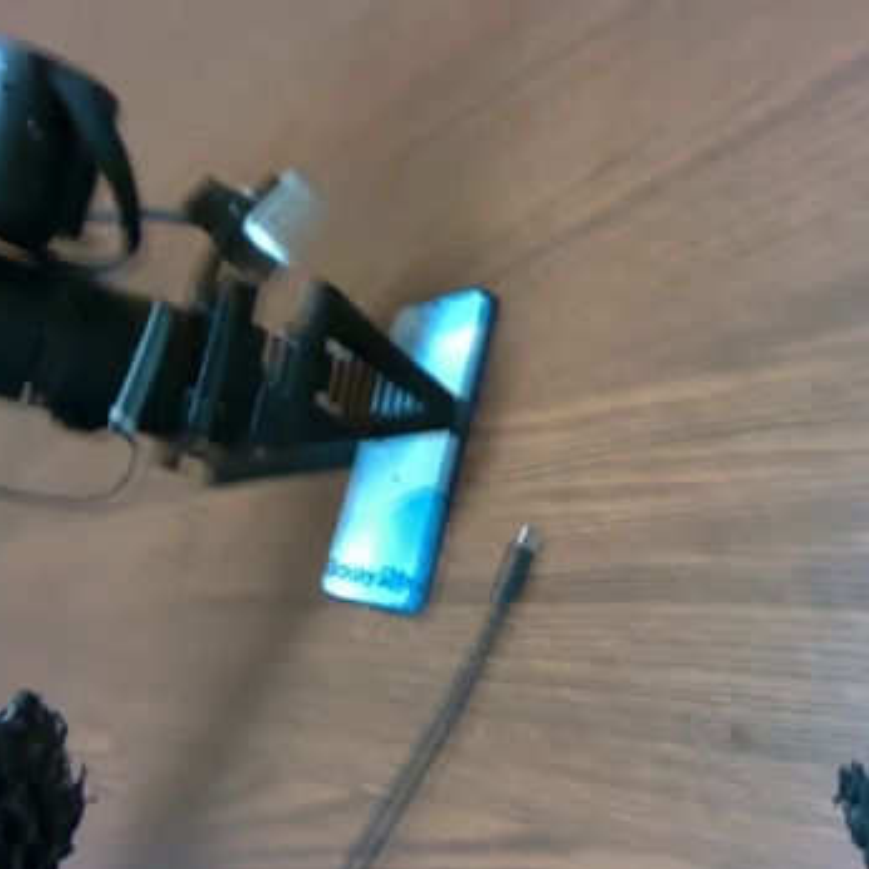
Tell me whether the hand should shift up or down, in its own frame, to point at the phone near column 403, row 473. down
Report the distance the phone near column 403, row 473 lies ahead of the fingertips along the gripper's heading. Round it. about 27 centimetres
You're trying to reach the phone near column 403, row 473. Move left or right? left
